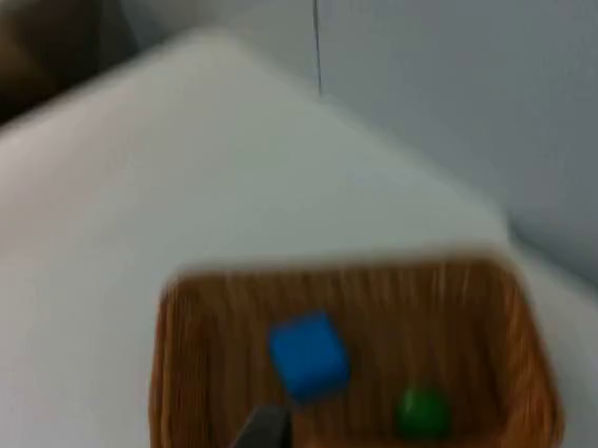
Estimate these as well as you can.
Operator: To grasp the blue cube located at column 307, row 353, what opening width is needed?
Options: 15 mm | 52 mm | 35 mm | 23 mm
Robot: 52 mm
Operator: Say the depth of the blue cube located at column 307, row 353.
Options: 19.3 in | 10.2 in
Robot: 19.3 in
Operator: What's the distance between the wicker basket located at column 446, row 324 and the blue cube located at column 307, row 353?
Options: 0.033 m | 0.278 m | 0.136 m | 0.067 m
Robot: 0.136 m
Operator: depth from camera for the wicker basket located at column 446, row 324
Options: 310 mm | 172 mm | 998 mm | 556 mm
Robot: 556 mm
